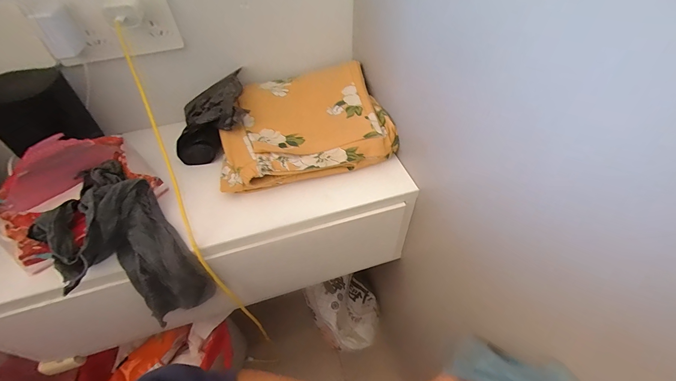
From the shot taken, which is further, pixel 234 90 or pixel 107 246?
pixel 234 90

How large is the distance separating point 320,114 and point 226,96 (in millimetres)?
149

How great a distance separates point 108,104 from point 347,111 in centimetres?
40.5

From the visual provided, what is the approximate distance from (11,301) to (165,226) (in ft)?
0.561

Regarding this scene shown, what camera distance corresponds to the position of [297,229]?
387 millimetres

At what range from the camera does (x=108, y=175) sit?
0.384 meters

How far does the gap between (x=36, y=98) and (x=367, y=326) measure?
0.703m

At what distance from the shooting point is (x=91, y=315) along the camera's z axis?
380 millimetres

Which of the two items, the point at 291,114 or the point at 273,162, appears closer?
the point at 273,162

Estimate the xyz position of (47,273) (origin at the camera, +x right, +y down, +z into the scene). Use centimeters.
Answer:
(-33.8, 9.7, 33.4)

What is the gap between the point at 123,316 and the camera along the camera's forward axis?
1.325ft

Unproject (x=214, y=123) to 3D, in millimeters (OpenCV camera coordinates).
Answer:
(-183, -99, 426)

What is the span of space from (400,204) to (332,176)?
107mm

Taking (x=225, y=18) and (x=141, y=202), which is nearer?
(x=141, y=202)

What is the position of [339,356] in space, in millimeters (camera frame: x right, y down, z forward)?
(4, 449, 782)

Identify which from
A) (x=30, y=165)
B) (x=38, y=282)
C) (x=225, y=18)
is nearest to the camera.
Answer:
(x=38, y=282)

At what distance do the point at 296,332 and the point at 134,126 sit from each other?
0.627 meters

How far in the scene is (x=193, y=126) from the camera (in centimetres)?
43.3

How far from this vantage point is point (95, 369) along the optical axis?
552 millimetres

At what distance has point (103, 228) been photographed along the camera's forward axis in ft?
1.098

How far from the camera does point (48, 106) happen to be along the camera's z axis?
419mm

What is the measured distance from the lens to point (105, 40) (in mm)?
397

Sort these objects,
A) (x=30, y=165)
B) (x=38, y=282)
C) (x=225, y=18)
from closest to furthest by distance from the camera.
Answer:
(x=38, y=282), (x=30, y=165), (x=225, y=18)
